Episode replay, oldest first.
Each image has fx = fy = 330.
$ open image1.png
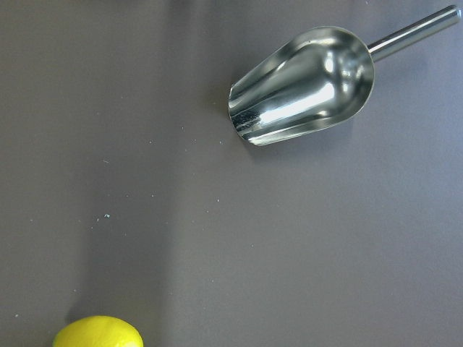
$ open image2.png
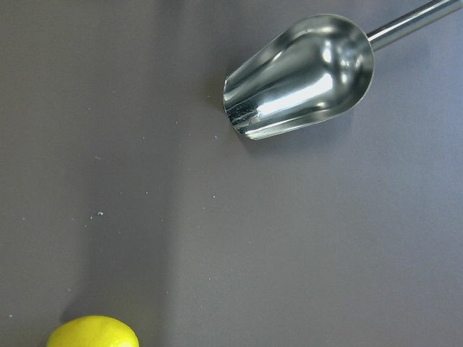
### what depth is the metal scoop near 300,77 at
32.7 cm

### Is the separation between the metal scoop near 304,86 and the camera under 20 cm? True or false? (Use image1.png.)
false

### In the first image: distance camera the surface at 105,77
35.7 cm

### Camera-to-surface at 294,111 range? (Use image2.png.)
33.2 cm

